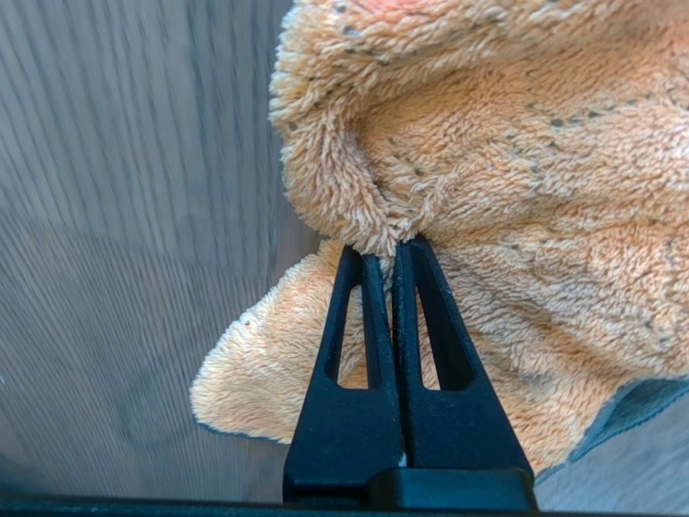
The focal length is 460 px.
* **further back: the spot at (x=307, y=310) or the spot at (x=322, y=426):** the spot at (x=307, y=310)
* **camera range to the spot at (x=112, y=277):** 18.3 centimeters
* **the cloth at (x=532, y=216) depth from viewpoint:** 11.2 centimeters
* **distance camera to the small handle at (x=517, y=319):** no small handle in view
